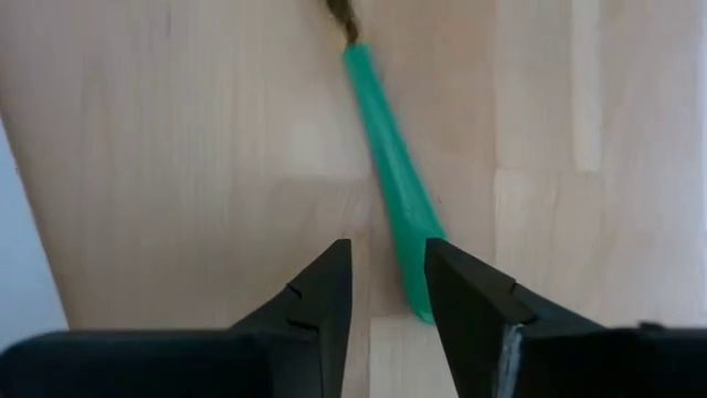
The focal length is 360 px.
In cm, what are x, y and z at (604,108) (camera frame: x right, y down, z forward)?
(10.9, -3.9, 15.6)

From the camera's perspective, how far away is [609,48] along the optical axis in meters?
0.158

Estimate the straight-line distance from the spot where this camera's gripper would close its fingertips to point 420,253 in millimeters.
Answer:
25

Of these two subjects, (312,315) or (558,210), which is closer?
(312,315)

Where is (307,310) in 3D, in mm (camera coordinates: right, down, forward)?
(-8, 20, 65)

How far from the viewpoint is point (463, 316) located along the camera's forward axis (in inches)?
3.01

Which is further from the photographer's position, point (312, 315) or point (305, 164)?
point (305, 164)

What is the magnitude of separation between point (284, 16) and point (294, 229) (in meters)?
0.080

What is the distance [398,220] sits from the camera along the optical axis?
132 mm

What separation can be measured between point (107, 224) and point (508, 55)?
0.165m

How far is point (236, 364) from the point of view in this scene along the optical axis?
36 millimetres

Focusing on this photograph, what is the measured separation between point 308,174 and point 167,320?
7.0 centimetres

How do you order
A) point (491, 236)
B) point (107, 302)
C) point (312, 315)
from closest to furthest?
point (312, 315) < point (107, 302) < point (491, 236)

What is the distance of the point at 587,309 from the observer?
0.149m

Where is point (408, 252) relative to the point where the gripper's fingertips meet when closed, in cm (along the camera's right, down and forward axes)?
(0.9, 0.1, 2.2)

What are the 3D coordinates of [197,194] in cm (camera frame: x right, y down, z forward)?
(-5.5, -0.2, 12.7)

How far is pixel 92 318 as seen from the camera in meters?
0.119

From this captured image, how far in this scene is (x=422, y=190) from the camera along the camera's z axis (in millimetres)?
133

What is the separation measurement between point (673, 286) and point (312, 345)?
18.0 centimetres

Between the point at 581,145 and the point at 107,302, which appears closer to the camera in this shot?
the point at 107,302

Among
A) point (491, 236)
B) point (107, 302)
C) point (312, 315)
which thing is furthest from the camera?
point (491, 236)

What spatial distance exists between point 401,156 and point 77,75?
11.5 cm

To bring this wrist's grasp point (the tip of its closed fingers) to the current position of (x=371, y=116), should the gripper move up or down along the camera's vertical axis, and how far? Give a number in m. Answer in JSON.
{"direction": "up", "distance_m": 0.048}

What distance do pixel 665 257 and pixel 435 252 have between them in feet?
0.431

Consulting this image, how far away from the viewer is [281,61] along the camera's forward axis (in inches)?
5.27

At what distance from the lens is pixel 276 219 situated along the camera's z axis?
0.131 metres

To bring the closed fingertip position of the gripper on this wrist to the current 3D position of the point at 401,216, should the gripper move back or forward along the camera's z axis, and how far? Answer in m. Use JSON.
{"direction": "forward", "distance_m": 0.022}
